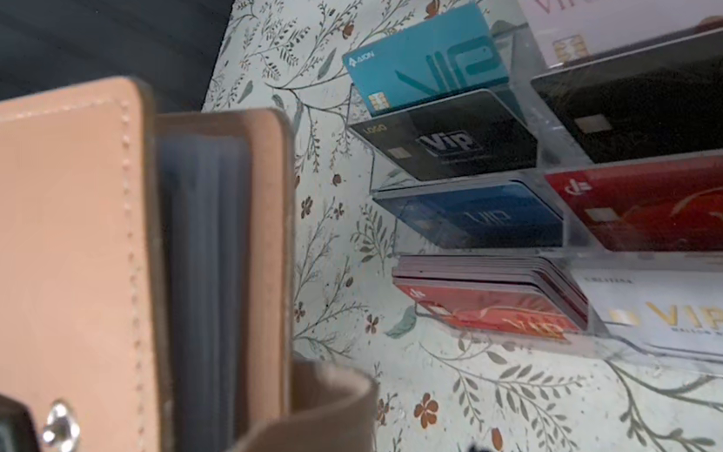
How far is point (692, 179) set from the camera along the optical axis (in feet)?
0.602

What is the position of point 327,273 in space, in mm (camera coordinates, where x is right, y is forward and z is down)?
(-25, 439, 30)

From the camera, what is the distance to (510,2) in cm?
35.8

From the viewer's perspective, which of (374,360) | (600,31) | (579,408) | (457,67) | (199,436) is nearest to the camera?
(199,436)

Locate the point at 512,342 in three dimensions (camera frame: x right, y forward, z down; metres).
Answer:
(0.075, 0.299, 0.053)

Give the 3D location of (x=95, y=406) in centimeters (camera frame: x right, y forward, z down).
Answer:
(-4.1, 9.5, 2.5)

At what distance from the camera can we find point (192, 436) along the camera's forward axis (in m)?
0.088

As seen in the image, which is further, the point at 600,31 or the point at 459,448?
the point at 459,448

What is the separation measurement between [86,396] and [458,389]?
250 mm

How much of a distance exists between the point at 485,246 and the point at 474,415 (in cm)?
8.3

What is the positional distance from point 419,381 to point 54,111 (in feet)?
0.921

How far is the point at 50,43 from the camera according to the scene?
26.08 inches

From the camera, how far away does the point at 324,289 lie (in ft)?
1.432

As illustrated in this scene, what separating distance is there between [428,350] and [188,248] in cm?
27.0

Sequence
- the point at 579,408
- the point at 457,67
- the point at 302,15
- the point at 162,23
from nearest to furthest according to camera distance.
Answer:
the point at 457,67
the point at 579,408
the point at 302,15
the point at 162,23

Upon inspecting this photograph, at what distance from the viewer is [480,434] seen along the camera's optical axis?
304 mm

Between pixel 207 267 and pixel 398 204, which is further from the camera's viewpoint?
pixel 398 204

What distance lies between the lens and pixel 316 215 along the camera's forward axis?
1.537 feet

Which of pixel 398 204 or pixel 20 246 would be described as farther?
pixel 398 204

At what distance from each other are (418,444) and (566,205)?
0.165 metres

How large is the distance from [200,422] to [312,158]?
0.413 metres

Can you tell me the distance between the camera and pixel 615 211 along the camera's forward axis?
21.7cm

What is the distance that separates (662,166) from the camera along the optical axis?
18.4 cm
